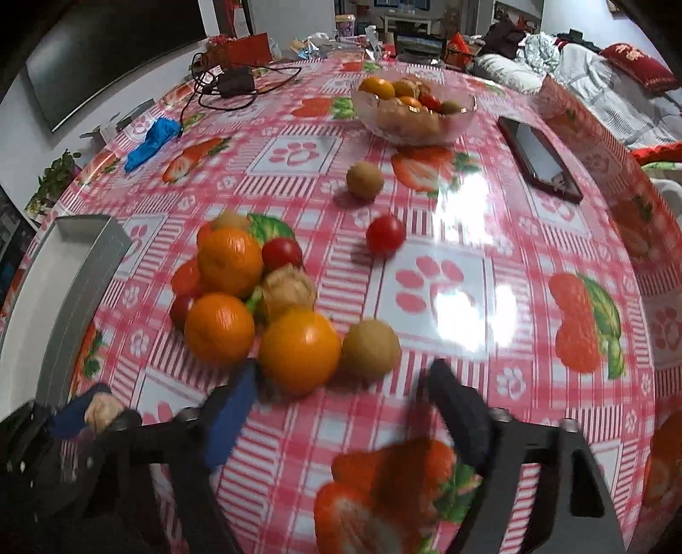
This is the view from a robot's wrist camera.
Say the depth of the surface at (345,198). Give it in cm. 18.0 cm
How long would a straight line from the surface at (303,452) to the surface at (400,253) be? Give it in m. 0.121 m
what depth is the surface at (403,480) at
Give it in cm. 9.4 cm
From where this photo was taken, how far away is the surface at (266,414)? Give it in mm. 113 mm
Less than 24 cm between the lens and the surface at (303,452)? yes
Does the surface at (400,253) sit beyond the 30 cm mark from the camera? no
